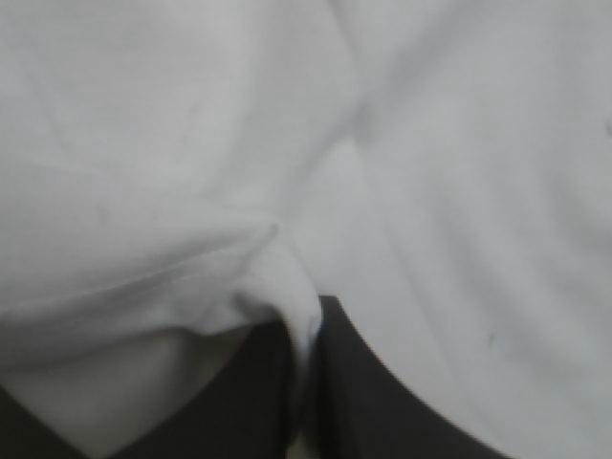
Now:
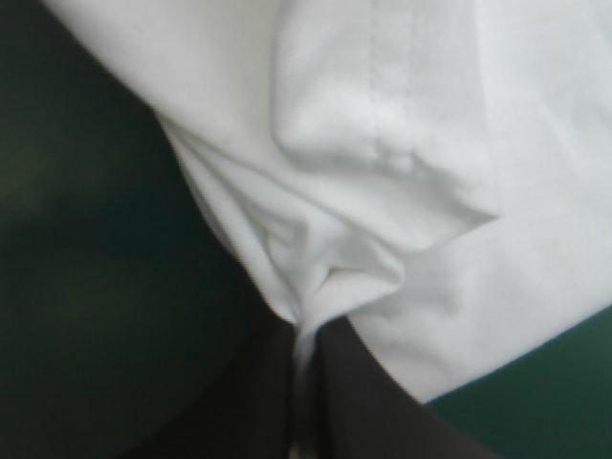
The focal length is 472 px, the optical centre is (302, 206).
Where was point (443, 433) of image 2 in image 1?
on the gripper
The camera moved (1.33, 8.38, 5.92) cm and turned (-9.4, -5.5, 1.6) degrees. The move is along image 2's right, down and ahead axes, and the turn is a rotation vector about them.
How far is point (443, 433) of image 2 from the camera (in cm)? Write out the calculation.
In image 1: it moves with the camera, so can't triangulate
Estimated depth ≈ 6.4 cm
